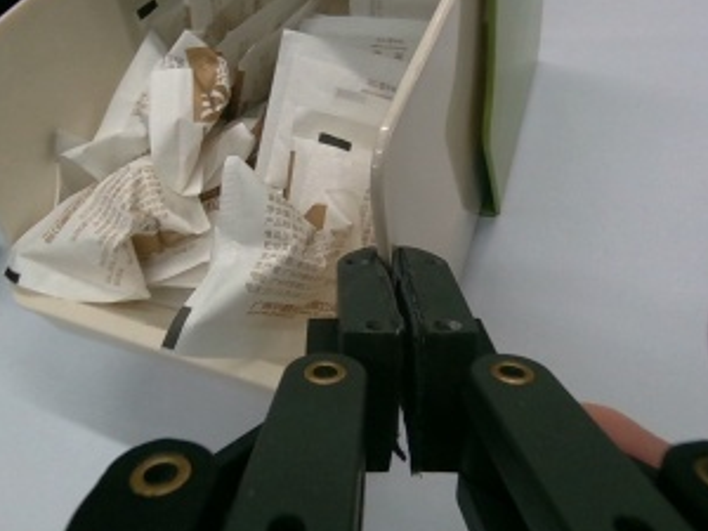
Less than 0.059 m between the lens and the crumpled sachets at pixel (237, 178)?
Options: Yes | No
No
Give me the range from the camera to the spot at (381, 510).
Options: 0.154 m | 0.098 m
0.154 m
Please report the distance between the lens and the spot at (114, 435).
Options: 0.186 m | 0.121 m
0.186 m
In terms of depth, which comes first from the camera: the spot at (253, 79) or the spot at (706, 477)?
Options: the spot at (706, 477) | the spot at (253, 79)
the spot at (706, 477)
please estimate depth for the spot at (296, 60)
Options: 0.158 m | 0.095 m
0.158 m
